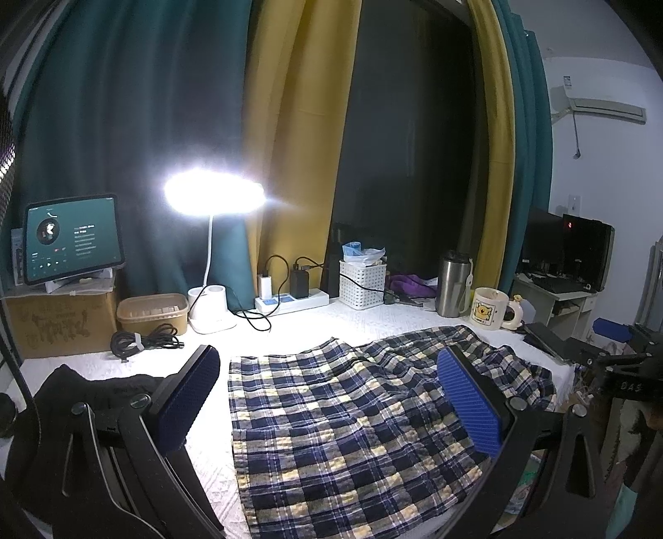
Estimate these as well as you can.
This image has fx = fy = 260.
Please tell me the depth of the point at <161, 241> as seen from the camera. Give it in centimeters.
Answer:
46.2 cm.
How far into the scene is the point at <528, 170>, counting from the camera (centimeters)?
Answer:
76.8 cm.
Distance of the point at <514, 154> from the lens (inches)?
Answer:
26.5 in.
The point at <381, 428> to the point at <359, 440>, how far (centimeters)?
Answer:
3.4 cm.
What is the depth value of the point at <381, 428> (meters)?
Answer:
0.250 m.
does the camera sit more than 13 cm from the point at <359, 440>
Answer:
Yes.
